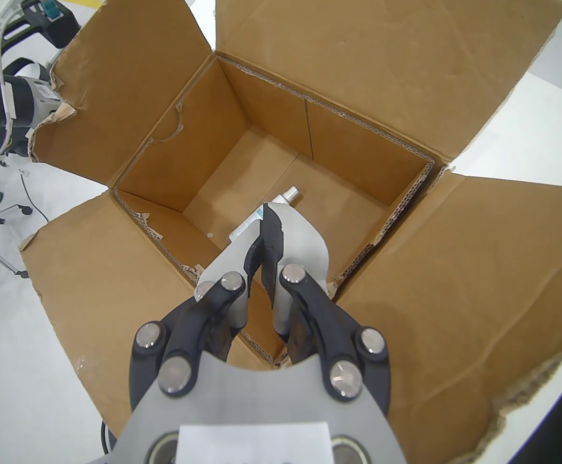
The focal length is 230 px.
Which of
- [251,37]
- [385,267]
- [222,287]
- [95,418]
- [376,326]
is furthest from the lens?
[95,418]

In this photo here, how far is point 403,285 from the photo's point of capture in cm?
16.6

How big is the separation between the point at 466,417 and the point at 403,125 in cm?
20.4

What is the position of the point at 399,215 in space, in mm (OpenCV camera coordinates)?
(105, -14, 205)

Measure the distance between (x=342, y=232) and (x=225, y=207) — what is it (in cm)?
20.7

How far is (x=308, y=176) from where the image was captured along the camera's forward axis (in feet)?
1.249

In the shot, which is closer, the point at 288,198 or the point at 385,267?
the point at 385,267

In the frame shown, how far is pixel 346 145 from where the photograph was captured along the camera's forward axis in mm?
271

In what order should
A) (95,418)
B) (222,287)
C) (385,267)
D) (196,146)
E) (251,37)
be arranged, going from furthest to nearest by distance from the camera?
1. (95,418)
2. (196,146)
3. (251,37)
4. (385,267)
5. (222,287)

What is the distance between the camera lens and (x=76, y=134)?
0.207 metres

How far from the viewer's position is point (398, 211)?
7.87 inches

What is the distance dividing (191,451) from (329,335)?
0.044m

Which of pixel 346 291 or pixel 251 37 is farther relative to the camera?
pixel 251 37

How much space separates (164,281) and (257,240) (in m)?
0.160

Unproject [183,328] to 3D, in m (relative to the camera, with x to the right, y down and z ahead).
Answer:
(-0.030, 0.030, 0.068)

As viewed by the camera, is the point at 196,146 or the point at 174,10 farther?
the point at 196,146

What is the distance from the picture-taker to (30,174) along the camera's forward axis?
147.2 cm

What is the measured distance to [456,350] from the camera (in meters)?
0.124

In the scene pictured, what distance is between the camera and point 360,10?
0.164 m

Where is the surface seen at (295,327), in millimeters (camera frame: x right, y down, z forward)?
(5, 36, 87)

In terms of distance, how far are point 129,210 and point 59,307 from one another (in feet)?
0.408

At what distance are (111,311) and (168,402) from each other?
203 mm

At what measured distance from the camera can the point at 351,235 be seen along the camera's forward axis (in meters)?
0.350
